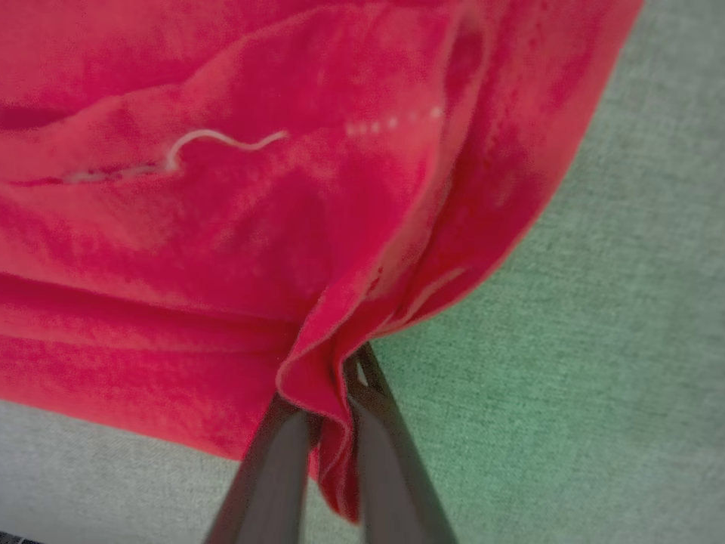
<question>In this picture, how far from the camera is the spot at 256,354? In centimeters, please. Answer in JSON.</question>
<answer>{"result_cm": 9}</answer>
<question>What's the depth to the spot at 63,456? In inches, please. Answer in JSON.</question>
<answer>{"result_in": 4}</answer>
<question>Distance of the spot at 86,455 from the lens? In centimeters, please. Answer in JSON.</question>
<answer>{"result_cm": 11}</answer>
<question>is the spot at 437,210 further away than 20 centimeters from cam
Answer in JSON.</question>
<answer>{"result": false}</answer>
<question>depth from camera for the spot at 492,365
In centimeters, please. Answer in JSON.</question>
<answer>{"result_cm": 9}</answer>
